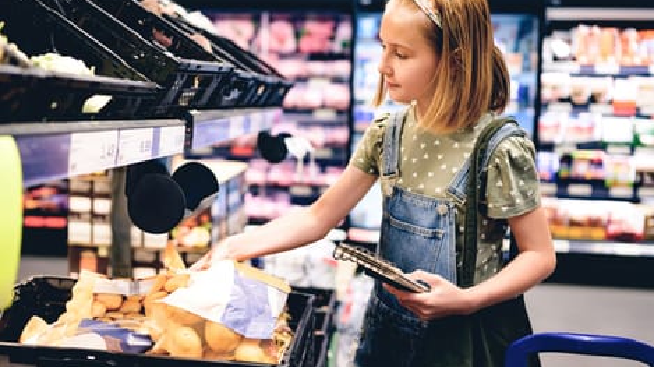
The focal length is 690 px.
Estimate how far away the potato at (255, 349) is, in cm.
130.8
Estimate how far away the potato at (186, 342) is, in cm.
131.2
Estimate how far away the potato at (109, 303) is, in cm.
161.7
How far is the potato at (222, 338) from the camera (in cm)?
131.0
